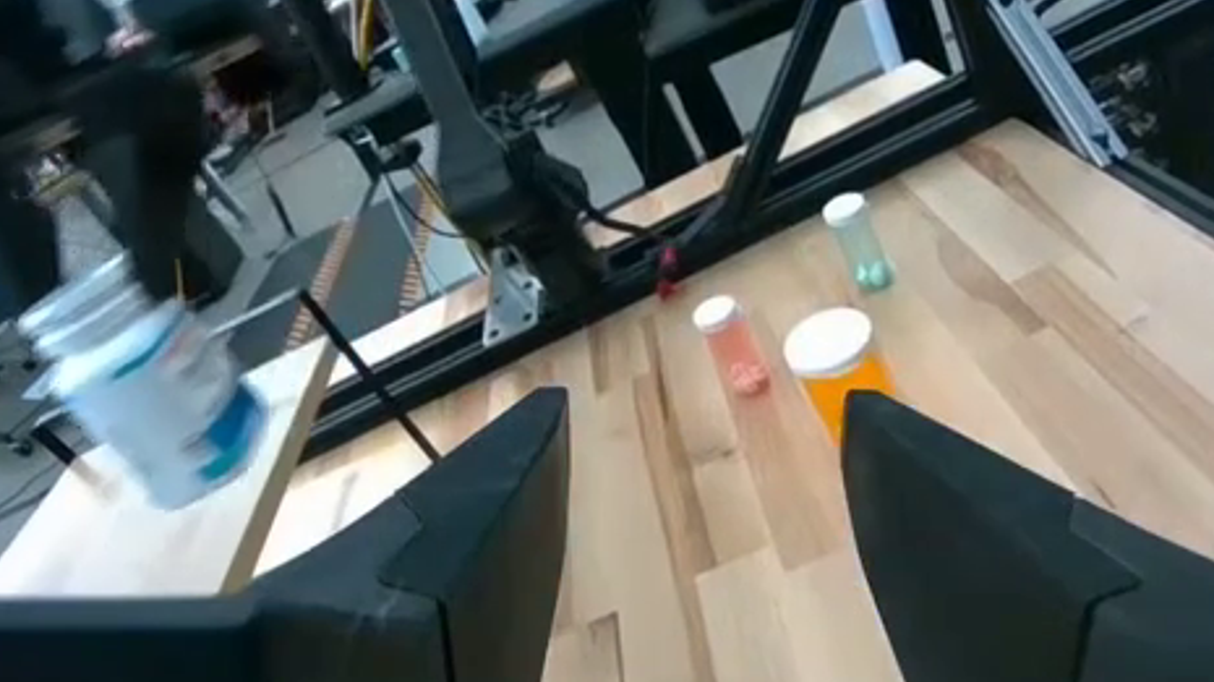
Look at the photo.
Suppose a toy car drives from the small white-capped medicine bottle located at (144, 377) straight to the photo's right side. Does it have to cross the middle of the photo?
yes
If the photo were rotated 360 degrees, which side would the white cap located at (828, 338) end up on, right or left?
right
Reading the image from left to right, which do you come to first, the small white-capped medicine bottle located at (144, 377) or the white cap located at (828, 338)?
the small white-capped medicine bottle
